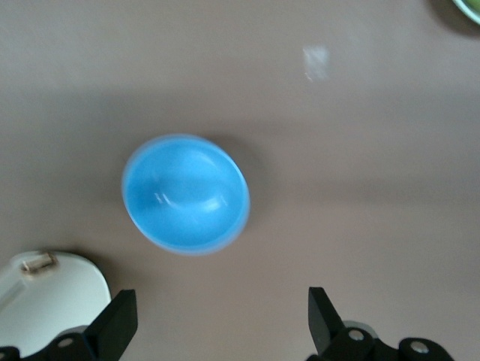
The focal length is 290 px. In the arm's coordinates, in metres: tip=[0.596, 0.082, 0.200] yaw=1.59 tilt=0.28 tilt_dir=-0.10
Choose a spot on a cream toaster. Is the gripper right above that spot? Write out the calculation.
Cream toaster: at (45, 300)
Spot straight below the gripper: (237, 183)
Gap right in the picture: about -0.214 m
Gap up in the picture: about -0.115 m
Picture right, in the arm's axes = (cos(yaw), sin(yaw)) = (cos(1.59), sin(1.59)) = (-0.019, 1.000)
Picture up, in the arm's axes = (-sin(yaw), cos(yaw)) = (-1.000, -0.019)
Move = gap right * picture right + gap up * picture up = -0.214 * (-0.019, 1.000) + (-0.115) * (-1.000, -0.019) = (0.119, -0.212) m
New position = tip + move = (0.596, 0.082) + (0.119, -0.212) = (0.715, -0.130) m
Distance to move = sqrt(0.119^2 + (-0.212)^2) = 0.243 m
Lined up (within 0.02 m)? 0.243 >= 0.02, so no
